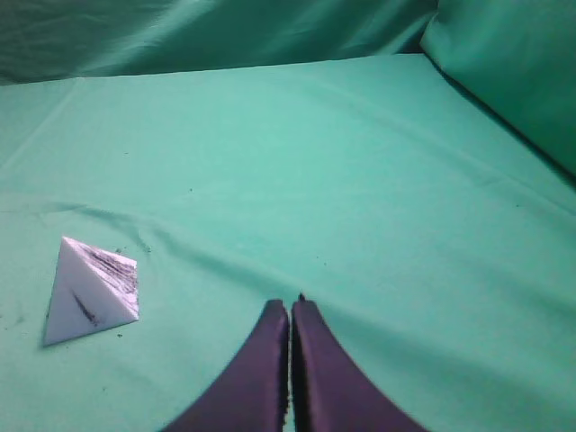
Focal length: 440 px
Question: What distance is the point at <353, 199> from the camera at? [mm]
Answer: Approximately 400 millimeters.

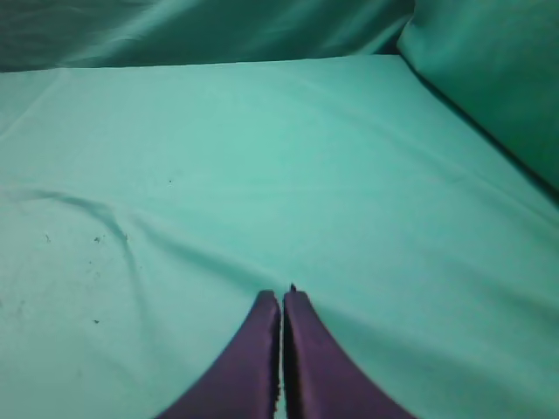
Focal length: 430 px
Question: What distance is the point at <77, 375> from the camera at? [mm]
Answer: Approximately 261 millimeters.

